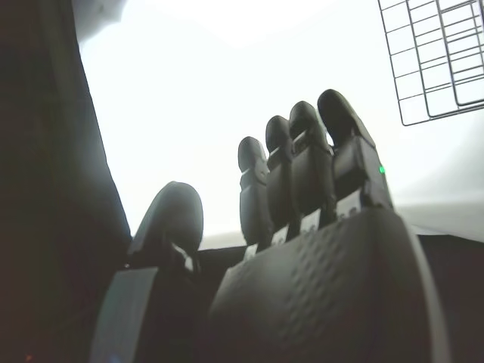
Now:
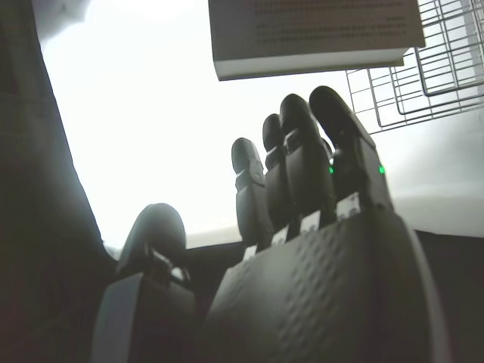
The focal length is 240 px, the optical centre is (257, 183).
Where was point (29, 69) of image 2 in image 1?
[70, 68]
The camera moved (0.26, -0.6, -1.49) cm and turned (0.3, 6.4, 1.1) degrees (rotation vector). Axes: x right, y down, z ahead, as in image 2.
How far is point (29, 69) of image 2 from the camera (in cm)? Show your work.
Match in image 1: (70, 68)
Lens distortion: too large to triangulate
Depth ~ 53.2 cm
